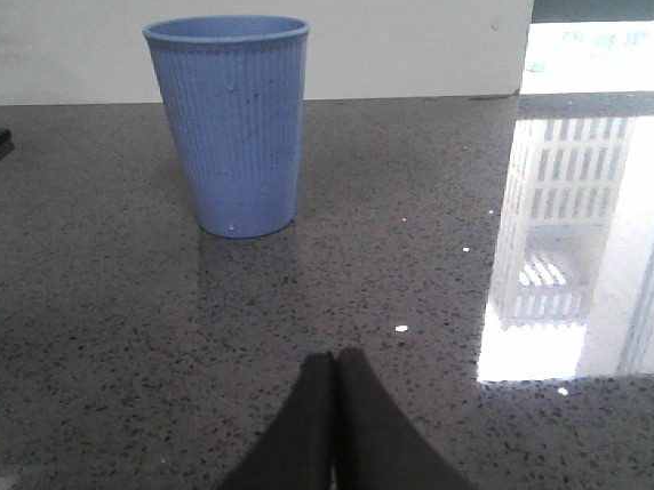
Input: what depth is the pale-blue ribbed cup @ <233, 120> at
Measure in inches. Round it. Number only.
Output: 10
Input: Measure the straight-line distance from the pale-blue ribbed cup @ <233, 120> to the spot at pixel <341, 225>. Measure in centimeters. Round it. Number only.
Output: 9
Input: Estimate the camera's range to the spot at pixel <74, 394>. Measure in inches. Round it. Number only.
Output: 8
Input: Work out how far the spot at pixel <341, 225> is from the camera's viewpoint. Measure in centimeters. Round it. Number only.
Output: 32
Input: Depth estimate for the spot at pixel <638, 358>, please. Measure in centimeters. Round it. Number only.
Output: 22
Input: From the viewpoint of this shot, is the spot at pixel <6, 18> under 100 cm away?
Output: yes
